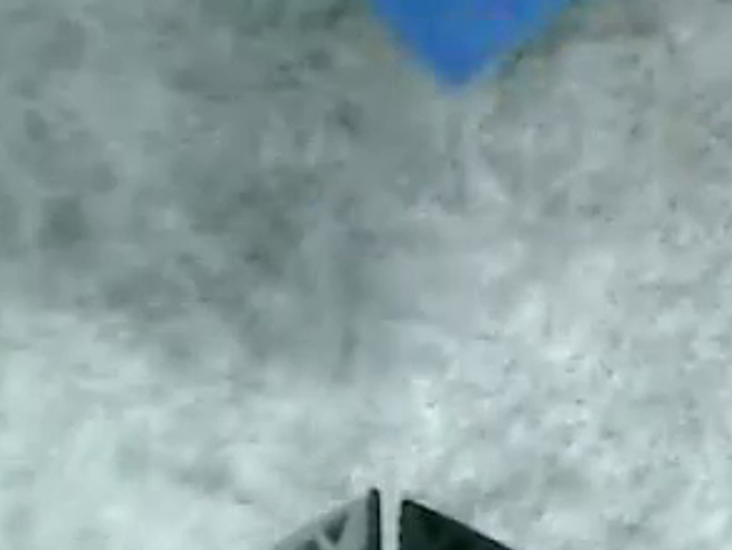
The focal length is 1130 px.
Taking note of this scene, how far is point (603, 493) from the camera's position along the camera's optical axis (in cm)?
14.9

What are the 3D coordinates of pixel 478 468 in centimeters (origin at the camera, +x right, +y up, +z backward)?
(1.5, -2.6, -14.8)

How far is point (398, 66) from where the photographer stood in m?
0.130

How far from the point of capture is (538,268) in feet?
0.452

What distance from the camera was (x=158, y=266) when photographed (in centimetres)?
14.0

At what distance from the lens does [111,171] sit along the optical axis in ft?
0.445

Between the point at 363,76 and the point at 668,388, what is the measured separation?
0.183 ft

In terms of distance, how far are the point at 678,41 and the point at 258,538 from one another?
83mm

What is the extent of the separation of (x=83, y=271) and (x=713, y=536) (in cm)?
9.0

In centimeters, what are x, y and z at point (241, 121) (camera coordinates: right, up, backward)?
(-1.4, 1.8, -13.3)

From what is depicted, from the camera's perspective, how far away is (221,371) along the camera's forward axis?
0.473 ft

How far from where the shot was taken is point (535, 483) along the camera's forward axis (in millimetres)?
148

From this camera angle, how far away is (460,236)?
0.137 m

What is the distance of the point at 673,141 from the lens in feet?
0.433

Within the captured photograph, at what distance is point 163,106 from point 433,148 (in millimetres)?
31

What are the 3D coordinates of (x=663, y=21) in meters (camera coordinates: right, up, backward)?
(0.034, 0.029, -0.127)

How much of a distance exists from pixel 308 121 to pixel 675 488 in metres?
0.069
